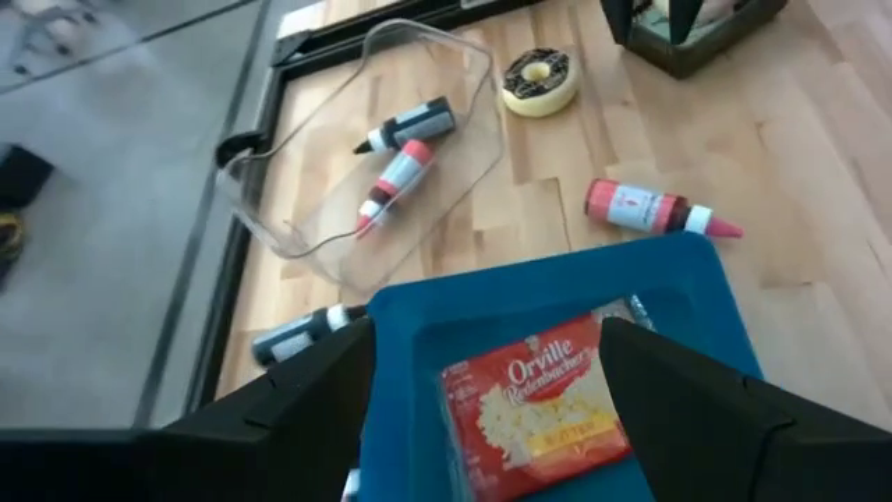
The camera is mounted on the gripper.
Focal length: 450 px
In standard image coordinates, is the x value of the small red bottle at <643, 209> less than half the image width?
No
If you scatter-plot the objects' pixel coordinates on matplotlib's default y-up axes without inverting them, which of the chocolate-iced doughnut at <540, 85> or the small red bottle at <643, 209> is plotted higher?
The small red bottle
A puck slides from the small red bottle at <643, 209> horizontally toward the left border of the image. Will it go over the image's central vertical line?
Yes
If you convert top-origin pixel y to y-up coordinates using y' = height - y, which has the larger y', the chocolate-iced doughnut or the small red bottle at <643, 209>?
The chocolate-iced doughnut
